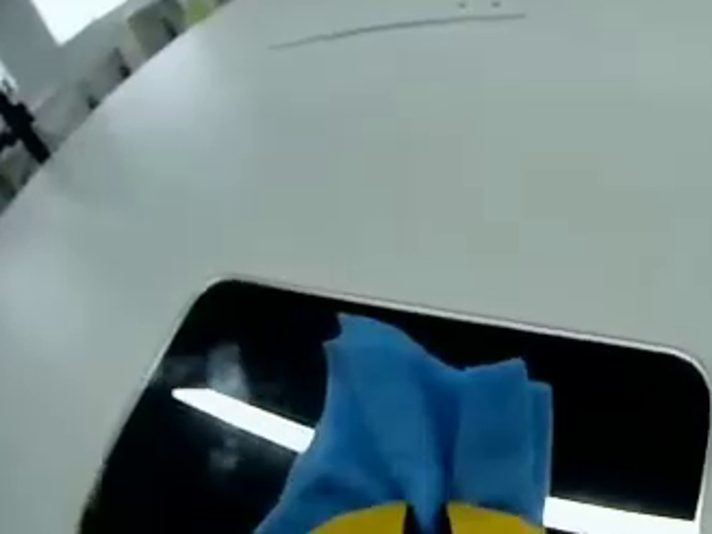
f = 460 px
Report the point-to-point distance between the spot at pixel [478, 105] and the spot at pixel [532, 142].
[A] 16.1 cm [B] 5.4 cm [C] 9.4 cm [D] 27.7 cm
B
the depth at the spot at pixel [478, 105]?
[A] 10.3 cm [B] 25.9 cm [C] 16.3 cm
B
Give me the depth of the spot at pixel [532, 142].
[A] 12.6 cm [B] 38.5 cm [C] 22.0 cm
C
distance the spot at pixel [628, 261] and the spot at pixel [585, 51]
[A] 43.0 cm [B] 19.8 cm
B
Can you tell how far the spot at pixel [585, 51] is from the camera?
[A] 27.0 cm [B] 4.1 cm [C] 7.7 cm [D] 14.5 cm
A
How far is the spot at pixel [207, 459] from where the picture was taken?
[A] 16.3 cm [B] 125.1 cm [C] 63.4 cm [D] 32.1 cm
A
Along the viewing direction, how far away is the spot at pixel [628, 261]?
[A] 15.6 cm [B] 31.7 cm
A
Now find how far the spot at pixel [283, 148] is from the spot at pixel [367, 331].
[A] 4.2 cm [B] 9.2 cm [C] 20.0 cm
C
